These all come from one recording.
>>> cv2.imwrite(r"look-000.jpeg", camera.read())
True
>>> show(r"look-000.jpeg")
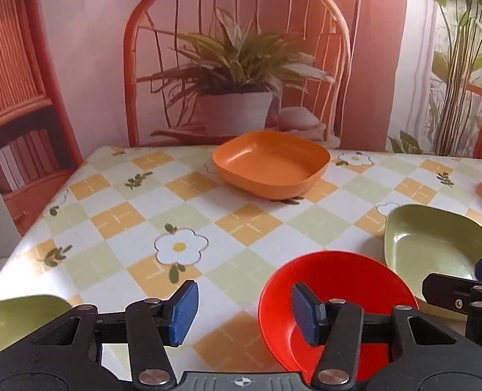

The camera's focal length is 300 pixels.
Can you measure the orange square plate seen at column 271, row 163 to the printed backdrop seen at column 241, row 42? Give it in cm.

22.9 cm

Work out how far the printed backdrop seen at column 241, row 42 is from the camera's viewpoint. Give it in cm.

49.0 cm

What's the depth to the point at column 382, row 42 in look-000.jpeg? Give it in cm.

49.9 cm

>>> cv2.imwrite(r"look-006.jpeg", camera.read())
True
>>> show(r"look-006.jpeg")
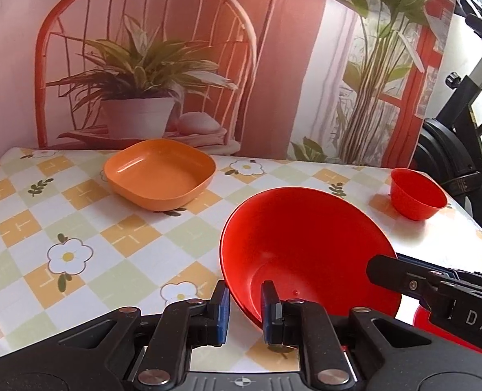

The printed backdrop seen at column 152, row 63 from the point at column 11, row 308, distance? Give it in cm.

45.2 cm

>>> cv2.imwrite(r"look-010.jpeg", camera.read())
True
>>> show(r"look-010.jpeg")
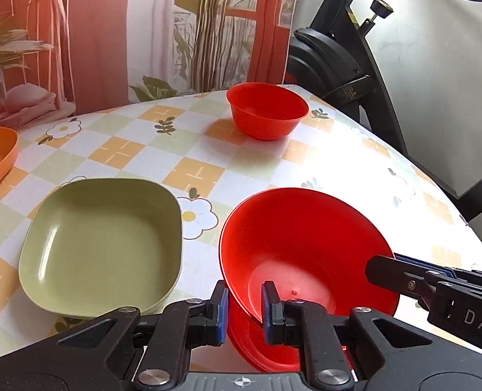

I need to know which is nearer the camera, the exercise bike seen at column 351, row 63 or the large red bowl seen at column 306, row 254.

the large red bowl

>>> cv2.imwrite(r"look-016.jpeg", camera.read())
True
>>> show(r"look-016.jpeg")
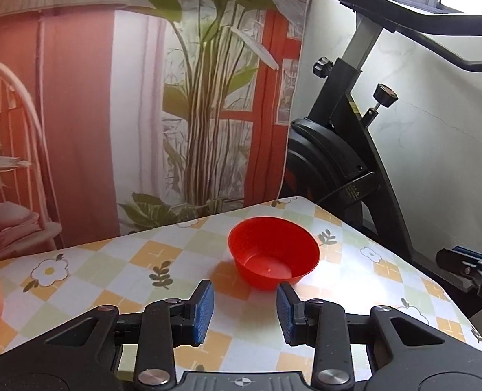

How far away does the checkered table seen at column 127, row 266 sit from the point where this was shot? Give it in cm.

38.6 cm

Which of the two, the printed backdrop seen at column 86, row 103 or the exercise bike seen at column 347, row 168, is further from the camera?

the exercise bike

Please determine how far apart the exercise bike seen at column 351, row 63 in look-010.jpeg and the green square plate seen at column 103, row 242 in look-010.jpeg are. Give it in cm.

70.5 cm

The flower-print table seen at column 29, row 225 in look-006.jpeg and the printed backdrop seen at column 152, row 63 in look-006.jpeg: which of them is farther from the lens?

the printed backdrop

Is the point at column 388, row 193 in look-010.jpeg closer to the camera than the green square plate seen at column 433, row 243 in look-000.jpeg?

no

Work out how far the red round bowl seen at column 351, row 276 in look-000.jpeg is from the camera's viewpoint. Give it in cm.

21.9 cm

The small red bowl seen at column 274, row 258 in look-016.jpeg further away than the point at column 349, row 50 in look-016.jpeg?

no

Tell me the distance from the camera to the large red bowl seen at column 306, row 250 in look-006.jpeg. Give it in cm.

21.8 cm

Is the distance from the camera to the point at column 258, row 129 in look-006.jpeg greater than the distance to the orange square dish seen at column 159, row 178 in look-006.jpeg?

yes

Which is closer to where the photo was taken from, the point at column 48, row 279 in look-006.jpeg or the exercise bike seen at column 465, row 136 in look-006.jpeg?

the point at column 48, row 279 in look-006.jpeg

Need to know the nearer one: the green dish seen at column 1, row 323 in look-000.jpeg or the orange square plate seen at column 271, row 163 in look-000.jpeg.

the green dish

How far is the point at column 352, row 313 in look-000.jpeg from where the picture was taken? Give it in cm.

8.8 cm

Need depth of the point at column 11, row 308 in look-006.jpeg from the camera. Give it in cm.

23.8 cm

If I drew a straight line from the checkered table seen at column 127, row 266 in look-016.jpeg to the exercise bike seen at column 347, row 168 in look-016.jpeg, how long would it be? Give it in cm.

54.6 cm

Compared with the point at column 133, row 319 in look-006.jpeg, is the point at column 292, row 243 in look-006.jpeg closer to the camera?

no

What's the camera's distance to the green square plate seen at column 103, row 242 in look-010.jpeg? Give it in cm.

27.0 cm

